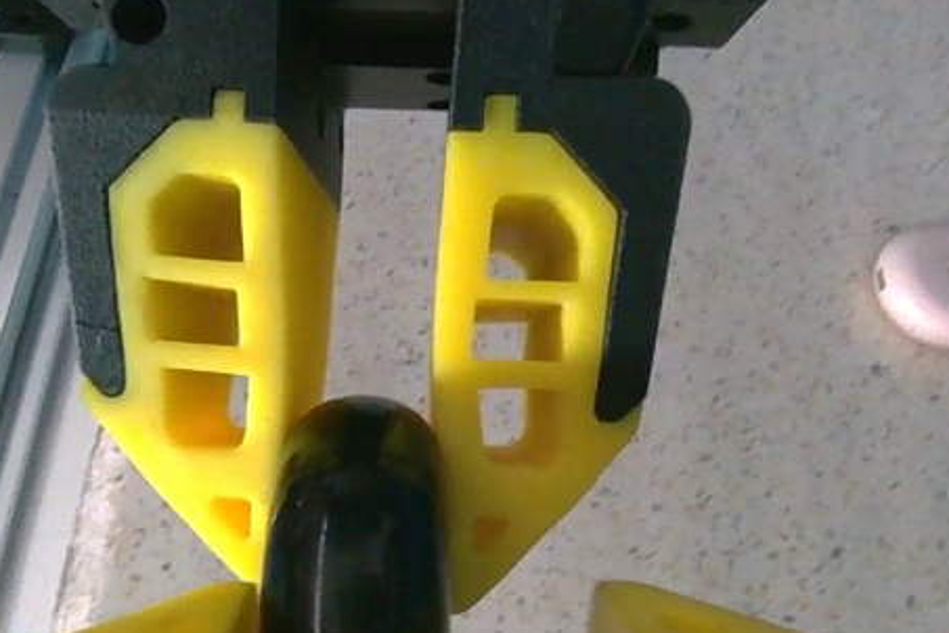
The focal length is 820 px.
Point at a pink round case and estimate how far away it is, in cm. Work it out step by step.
Location: (945, 286)
Endpoints: (943, 223), (943, 348)
Apparent span = 348 - 223 = 125 px
Physical span ≈ 4.8 cm
Depth = focal length * physical span / apparent span = 820 * 4.8 / 125 = 31.5 cm
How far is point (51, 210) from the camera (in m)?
0.327
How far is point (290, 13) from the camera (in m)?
0.095
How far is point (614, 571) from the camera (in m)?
0.269
